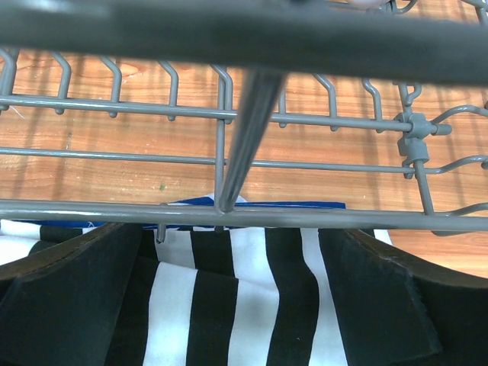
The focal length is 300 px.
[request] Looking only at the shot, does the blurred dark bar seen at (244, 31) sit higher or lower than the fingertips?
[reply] Higher
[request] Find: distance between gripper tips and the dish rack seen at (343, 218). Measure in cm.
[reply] 6
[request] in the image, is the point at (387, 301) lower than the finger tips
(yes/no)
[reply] Yes
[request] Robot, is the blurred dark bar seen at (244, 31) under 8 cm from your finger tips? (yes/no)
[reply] No
